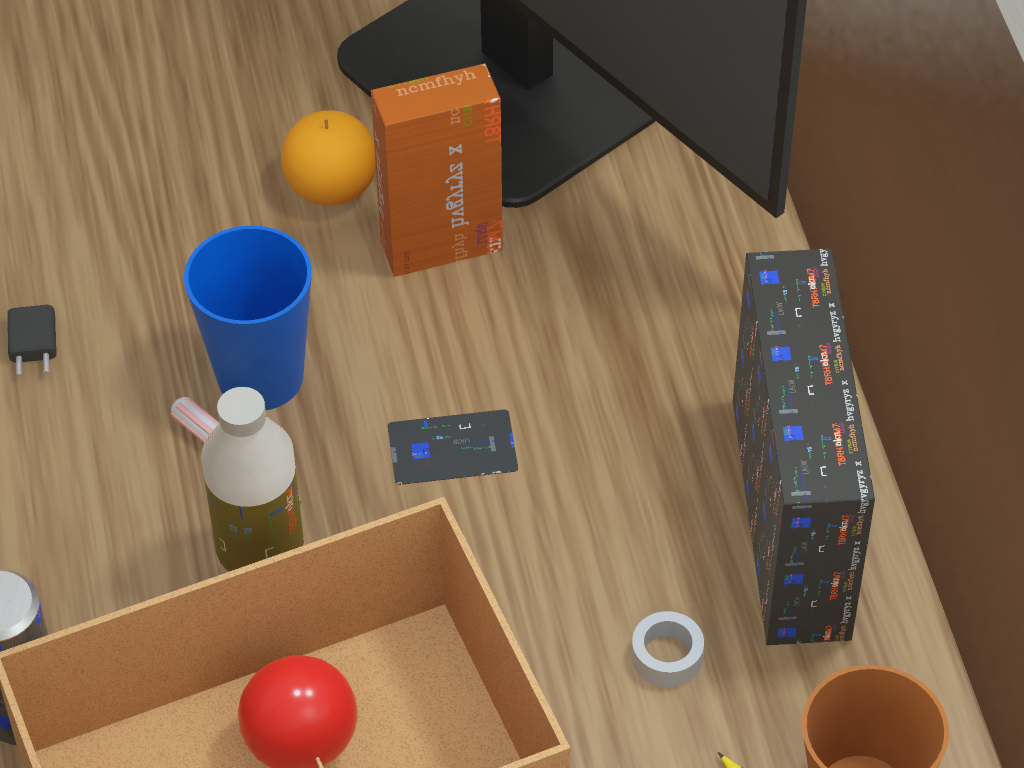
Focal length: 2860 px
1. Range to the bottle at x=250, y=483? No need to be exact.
Roughly 1.8m.
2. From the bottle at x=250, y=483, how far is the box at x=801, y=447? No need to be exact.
It comes to 0.4m.
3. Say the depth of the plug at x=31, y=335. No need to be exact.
Estimated at 2.0m.
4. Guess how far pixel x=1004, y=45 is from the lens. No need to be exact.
Approximately 2.0m.
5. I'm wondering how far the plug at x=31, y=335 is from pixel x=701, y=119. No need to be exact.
0.5m
